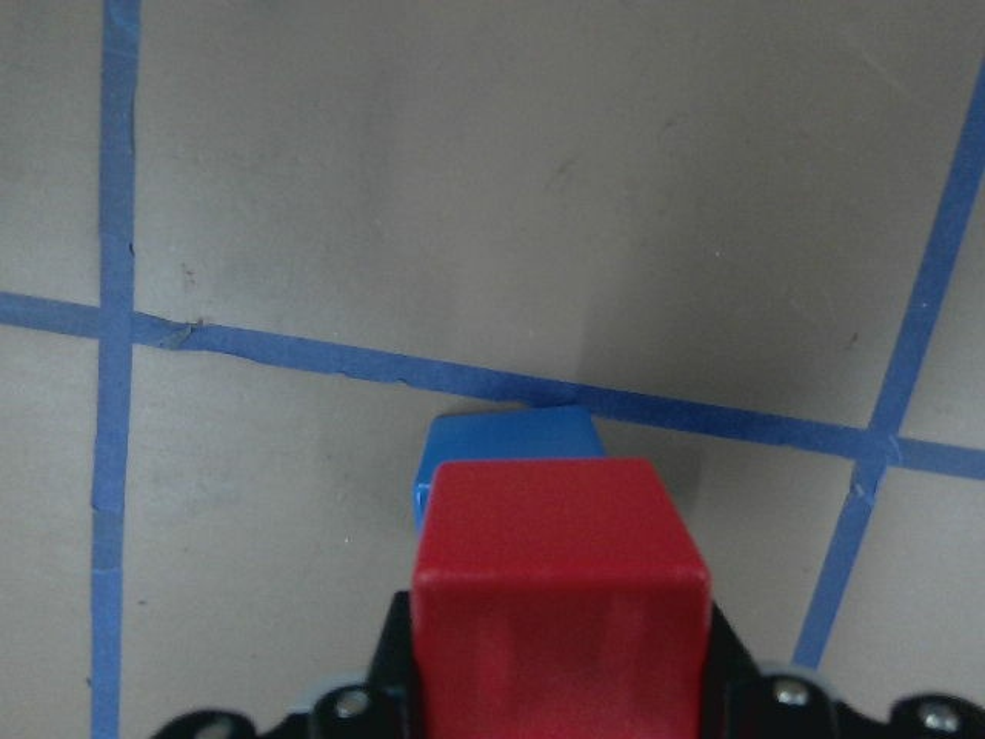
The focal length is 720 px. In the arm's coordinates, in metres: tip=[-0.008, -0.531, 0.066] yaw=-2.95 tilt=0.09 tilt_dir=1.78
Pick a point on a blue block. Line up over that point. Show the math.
Blue block: pixel (508, 441)
Where the gripper would land: (548, 627)
Offset right in the picture: about -0.007 m
Offset up in the picture: about 0.031 m
Picture right, in the arm's axes = (cos(yaw), sin(yaw)) = (cos(-2.95), sin(-2.95)) = (-0.982, -0.190)
Picture up, in the arm's axes = (-sin(yaw), cos(yaw)) = (0.190, -0.982)
Move = offset right * picture right + offset up * picture up = -0.007 * (-0.982, -0.190) + 0.031 * (0.190, -0.982) = (0.013, -0.029) m
Goal = tip + move = (-0.008, -0.531) + (0.013, -0.029) = (0.005, -0.560) m
Length of the move = sqrt(0.013^2 + (-0.029)^2) = 0.032 m
Already lined up (within 0.02 m)? 0.032 >= 0.02, so no
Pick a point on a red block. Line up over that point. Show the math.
Red block: pixel (554, 571)
Where the gripper would land: (548, 627)
Offset right in the picture: about -0.001 m
Offset up in the picture: about 0.031 m
Picture right, in the arm's axes = (cos(yaw), sin(yaw)) = (cos(-2.95), sin(-2.95)) = (-0.982, -0.190)
Picture up, in the arm's axes = (-sin(yaw), cos(yaw)) = (0.190, -0.982)
Move = offset right * picture right + offset up * picture up = -0.001 * (-0.982, -0.190) + 0.031 * (0.190, -0.982) = (0.007, -0.030) m
Goal = tip + move = (-0.008, -0.531) + (0.007, -0.030) = (-0.001, -0.561) m
Length of the move = sqrt(0.007^2 + (-0.030)^2) = 0.031 m
Already lined up (within 0.02 m)? 0.031 >= 0.02, so no
